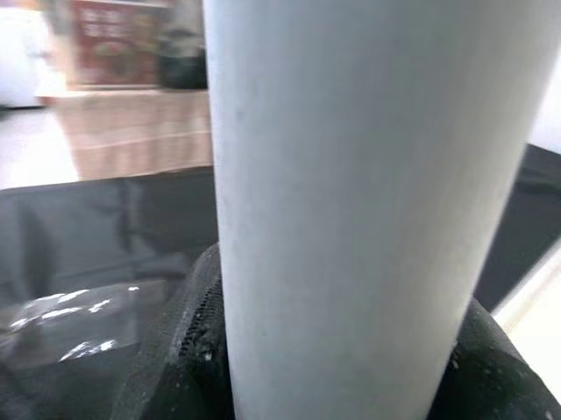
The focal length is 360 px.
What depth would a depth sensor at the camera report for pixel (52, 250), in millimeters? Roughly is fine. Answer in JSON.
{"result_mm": 298}
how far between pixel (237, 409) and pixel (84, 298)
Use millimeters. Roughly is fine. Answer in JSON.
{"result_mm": 234}
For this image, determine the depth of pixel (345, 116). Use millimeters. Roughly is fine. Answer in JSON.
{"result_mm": 45}
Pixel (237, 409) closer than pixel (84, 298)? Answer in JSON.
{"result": true}
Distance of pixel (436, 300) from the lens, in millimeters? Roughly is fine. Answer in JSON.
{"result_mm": 57}
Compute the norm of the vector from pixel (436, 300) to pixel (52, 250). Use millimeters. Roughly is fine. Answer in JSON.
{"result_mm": 328}
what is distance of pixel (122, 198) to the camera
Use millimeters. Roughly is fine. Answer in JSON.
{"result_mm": 377}
